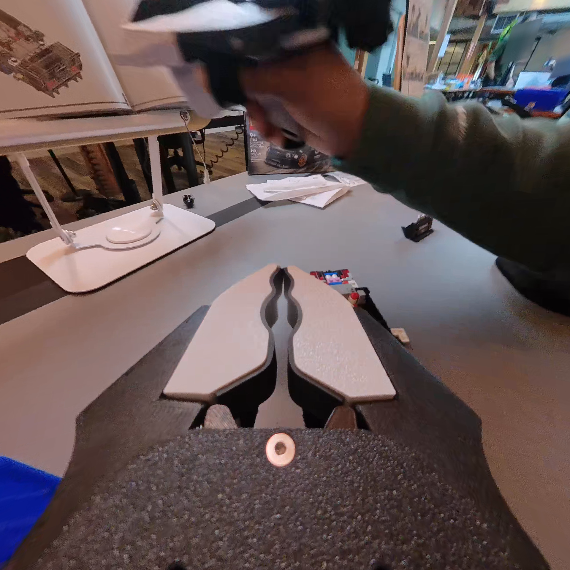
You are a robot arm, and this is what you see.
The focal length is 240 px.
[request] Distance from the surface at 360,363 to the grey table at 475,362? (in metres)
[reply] 0.223 metres
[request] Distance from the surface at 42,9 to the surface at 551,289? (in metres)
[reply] 0.565 metres
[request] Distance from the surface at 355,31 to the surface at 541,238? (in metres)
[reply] 0.225 metres
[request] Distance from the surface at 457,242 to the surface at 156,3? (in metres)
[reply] 0.458 metres
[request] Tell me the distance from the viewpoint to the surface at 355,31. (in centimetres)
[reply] 15.7 centimetres
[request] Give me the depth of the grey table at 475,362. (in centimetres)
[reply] 22.5 centimetres
